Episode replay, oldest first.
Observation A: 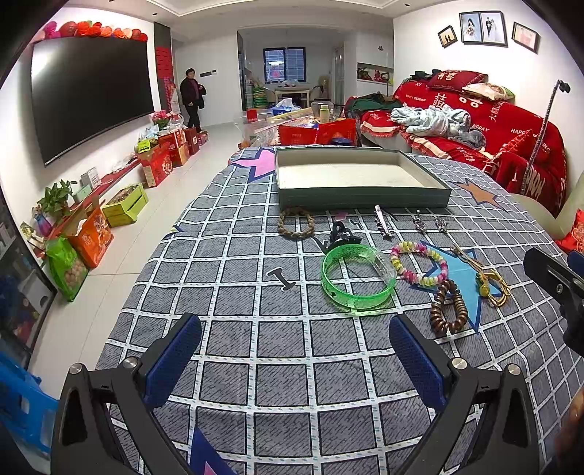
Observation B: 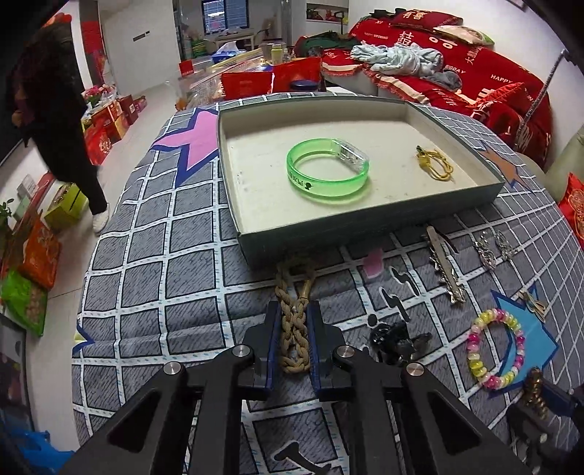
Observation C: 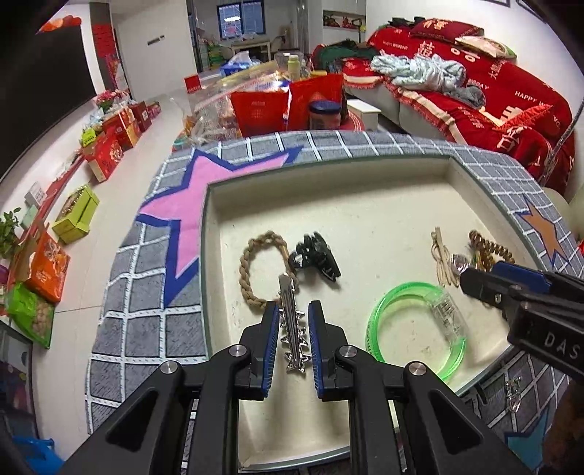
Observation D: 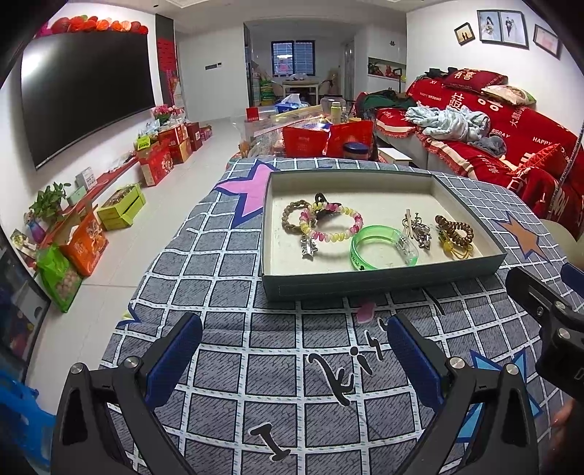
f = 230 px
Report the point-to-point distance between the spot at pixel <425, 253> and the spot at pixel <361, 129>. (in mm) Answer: Around 683 mm.
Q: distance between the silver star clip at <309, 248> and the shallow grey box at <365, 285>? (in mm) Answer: Around 78 mm.
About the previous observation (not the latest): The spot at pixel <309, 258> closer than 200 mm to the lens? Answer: Yes.
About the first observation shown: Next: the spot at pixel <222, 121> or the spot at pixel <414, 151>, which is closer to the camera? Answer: The spot at pixel <414, 151>.
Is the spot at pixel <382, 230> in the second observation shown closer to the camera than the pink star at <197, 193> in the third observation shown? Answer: Yes.
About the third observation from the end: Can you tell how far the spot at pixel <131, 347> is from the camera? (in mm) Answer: Around 110 mm.
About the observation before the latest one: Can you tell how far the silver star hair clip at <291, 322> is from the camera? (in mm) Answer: Around 132 mm.
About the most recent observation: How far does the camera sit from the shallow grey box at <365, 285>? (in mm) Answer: Around 190 mm.
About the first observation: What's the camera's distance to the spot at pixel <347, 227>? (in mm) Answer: Around 281 mm.
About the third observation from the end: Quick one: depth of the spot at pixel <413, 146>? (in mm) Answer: Around 242 mm.
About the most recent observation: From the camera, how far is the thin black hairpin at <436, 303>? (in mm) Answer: Around 186 mm.
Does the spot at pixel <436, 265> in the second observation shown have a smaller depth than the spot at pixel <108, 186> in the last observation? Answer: Yes.
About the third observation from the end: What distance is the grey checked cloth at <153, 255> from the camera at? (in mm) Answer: Around 151 mm.
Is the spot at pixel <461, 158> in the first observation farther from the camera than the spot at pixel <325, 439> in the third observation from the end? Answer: Yes.
